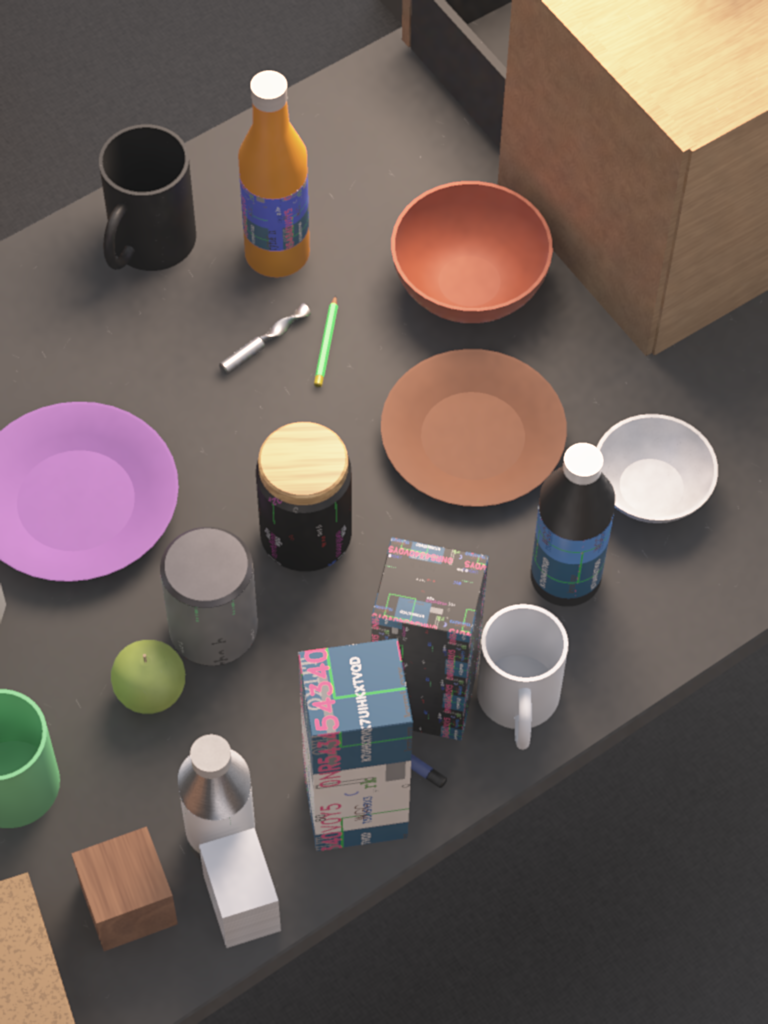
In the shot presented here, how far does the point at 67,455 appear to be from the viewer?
2067mm

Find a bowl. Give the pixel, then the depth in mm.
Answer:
[471,251], 2181 mm

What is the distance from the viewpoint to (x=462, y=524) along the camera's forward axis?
2039 millimetres

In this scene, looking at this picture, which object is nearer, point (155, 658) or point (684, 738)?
point (155, 658)

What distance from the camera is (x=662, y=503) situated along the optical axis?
2.047 metres

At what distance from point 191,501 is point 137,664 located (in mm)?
196

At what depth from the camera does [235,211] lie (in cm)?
220.8

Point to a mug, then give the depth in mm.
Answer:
[521, 656], 1971 mm

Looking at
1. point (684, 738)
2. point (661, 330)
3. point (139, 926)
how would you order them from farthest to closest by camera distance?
point (684, 738)
point (661, 330)
point (139, 926)

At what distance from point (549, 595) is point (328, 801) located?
0.986 feet

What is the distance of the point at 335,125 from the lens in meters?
2.261

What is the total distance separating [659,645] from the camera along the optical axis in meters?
1.982

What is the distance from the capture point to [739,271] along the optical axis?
2.102 metres

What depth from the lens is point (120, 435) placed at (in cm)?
206.6

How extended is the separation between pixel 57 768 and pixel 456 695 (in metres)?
0.327

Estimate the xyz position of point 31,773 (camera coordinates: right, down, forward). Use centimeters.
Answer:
(-27.2, 20.2, 183.0)

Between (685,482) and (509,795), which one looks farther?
(685,482)

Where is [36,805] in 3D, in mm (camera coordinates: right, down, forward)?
(-275, 232, 1878)

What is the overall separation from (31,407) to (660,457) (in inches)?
21.84
